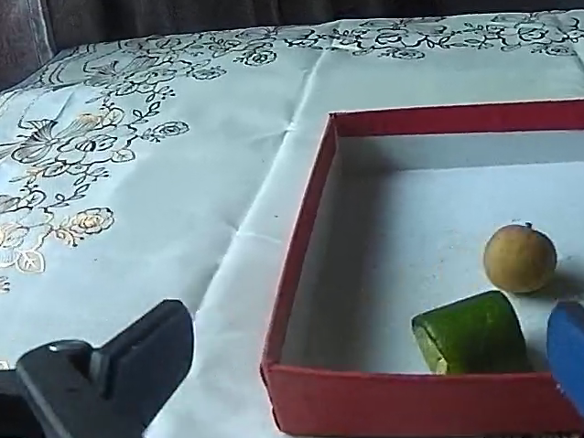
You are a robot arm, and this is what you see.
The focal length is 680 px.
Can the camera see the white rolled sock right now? No.
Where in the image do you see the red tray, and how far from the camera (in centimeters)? (418, 404), 20 centimeters
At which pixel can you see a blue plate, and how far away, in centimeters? No blue plate visible.
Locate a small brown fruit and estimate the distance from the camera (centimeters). (519, 260), 26 centimeters
